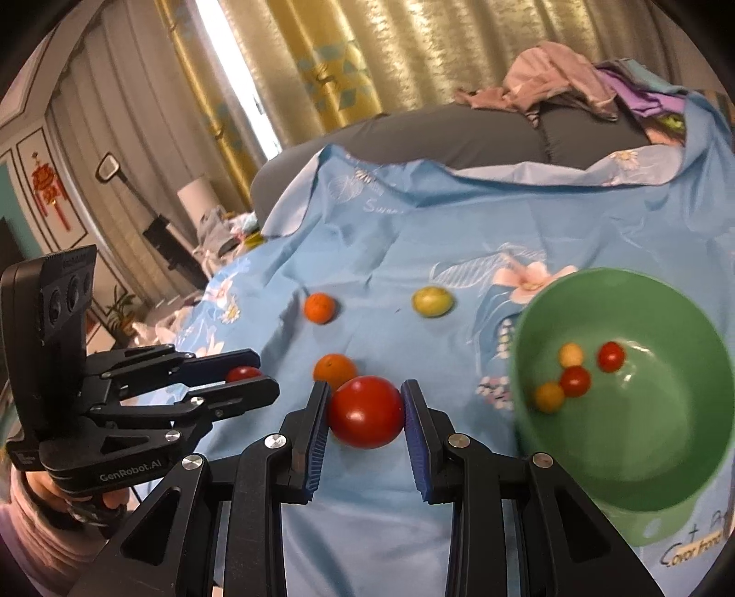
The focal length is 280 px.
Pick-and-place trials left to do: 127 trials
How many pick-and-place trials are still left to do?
127 trials
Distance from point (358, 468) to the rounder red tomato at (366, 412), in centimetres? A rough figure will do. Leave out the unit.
15
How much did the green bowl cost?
Can't tell from the photo.
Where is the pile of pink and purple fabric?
It is on top of the back of the grey sofa.
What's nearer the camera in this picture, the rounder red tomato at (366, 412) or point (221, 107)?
rounder red tomato at (366, 412)
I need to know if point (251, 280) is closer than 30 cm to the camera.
No.
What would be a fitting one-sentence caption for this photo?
A black gripper holds a shiny red fruit above a blue floral cloth, with a green bowl to the right.
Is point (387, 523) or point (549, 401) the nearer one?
point (387, 523)
